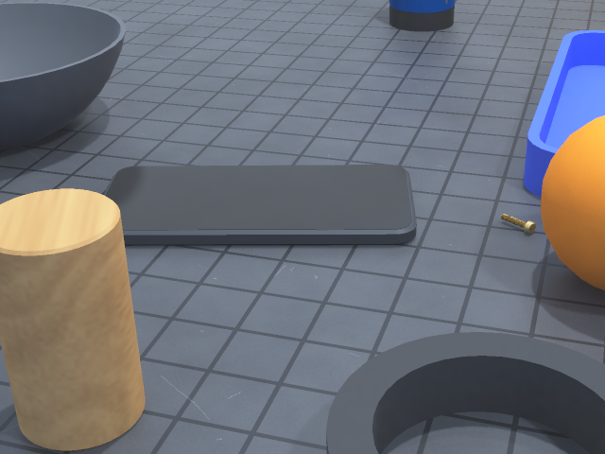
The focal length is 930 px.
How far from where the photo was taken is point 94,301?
28.9cm

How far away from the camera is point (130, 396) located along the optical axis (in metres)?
0.316

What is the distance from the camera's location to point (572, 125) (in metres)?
0.543

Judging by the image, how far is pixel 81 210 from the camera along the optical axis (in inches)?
11.71

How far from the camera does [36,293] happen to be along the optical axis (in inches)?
11.05

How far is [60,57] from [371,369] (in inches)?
15.28

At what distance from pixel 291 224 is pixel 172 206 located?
2.44 inches

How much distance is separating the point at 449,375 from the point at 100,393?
117mm

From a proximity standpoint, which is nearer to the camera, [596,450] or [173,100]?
[596,450]

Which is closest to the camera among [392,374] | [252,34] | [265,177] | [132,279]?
[392,374]

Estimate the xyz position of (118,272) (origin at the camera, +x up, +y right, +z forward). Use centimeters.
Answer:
(-1.5, -5.9, 29.6)

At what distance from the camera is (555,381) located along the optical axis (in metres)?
0.306

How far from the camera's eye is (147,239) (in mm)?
431

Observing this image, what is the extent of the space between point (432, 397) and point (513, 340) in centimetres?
3.5

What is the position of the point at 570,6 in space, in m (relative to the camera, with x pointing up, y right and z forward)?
(0.186, 0.226, 0.780)

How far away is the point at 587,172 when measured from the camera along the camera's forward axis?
356mm

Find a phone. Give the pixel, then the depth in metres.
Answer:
[265, 204], 0.451 metres

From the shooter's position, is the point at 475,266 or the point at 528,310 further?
the point at 475,266
